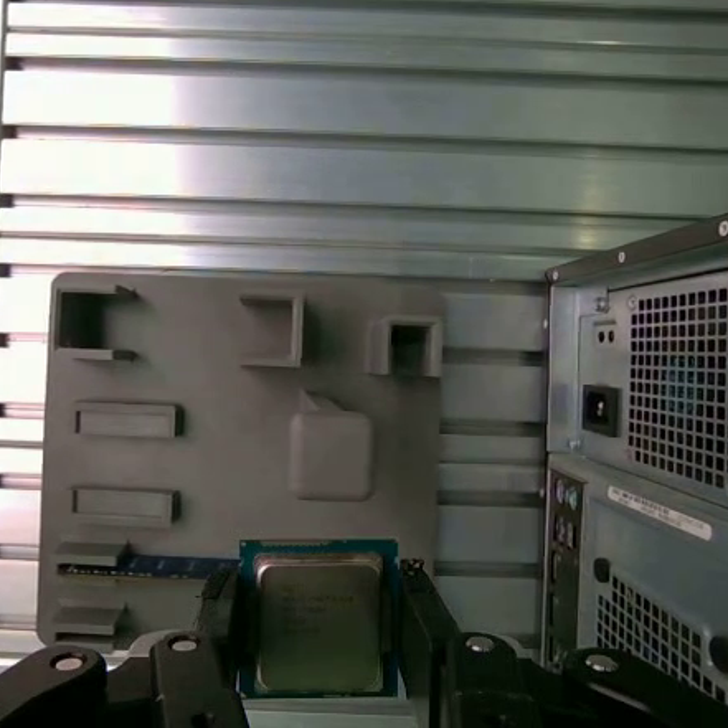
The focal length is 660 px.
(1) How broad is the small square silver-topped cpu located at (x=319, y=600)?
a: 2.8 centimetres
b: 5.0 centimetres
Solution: a
